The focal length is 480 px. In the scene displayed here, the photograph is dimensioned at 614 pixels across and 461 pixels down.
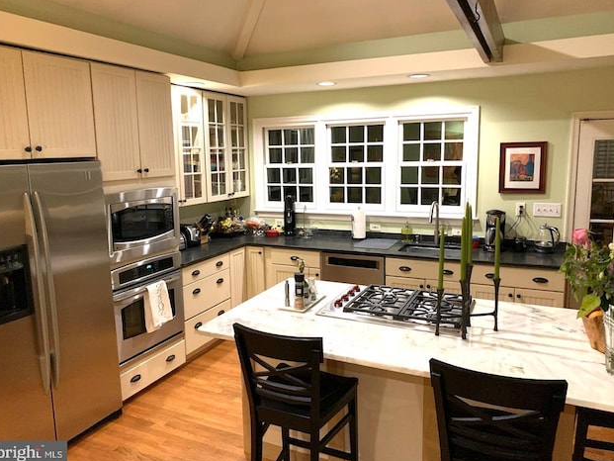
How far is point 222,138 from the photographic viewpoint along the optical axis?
4.79 m

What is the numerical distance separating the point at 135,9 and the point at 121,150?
3.37 feet

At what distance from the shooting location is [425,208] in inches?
181

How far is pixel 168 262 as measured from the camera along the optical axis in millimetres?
3660

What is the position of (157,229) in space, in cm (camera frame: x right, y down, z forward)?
(-112, -1, 357)

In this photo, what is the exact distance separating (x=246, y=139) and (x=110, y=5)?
2.19m

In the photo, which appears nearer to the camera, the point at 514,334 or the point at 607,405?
the point at 607,405

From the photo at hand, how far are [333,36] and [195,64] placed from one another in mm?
1239

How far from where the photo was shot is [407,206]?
4.68 m

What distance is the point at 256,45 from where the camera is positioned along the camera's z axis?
14.6 ft

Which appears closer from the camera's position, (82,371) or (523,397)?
(523,397)

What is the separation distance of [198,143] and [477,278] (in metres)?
2.72

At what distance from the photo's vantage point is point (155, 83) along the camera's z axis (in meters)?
3.59

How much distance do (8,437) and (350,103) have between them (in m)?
3.77

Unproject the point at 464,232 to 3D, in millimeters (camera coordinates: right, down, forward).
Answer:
(663, 10, 2008)

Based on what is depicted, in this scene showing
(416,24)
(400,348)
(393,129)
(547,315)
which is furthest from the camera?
(393,129)

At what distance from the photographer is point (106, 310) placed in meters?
3.07

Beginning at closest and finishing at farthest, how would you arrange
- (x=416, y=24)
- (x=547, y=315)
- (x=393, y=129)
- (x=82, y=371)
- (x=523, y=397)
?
(x=523, y=397)
(x=547, y=315)
(x=82, y=371)
(x=416, y=24)
(x=393, y=129)

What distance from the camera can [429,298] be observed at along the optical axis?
8.64 feet

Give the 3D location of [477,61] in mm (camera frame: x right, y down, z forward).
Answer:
(1283, -1272, 3588)

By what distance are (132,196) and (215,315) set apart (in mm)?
1479

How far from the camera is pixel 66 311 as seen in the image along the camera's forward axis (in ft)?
9.17

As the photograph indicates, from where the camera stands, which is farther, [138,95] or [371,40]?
[371,40]
